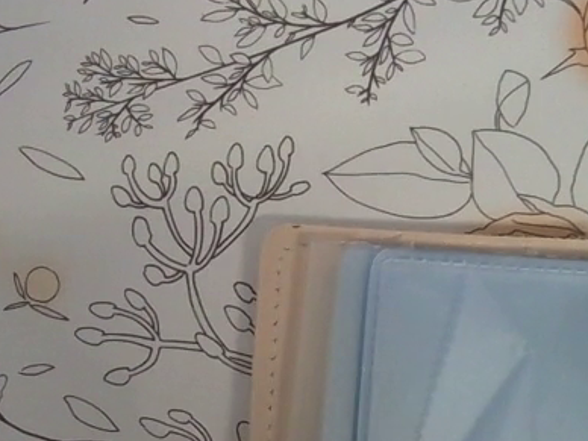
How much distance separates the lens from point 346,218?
0.123 m

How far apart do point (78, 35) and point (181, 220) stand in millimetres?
41

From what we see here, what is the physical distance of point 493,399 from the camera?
118mm

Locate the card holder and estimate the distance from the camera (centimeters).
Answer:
(558, 440), 11.7 centimeters

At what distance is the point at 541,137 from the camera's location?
12.7 centimetres

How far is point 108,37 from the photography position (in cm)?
12.4

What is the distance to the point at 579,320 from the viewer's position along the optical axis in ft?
0.396

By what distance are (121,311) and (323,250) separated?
38 millimetres

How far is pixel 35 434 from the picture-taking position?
113mm

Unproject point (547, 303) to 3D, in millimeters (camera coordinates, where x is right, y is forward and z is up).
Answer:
(43, 121, -15)

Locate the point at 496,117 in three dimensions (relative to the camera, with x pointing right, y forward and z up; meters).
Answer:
(0.035, 0.127, 0.018)

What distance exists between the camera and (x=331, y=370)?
0.386ft

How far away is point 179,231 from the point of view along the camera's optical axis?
12.0 centimetres
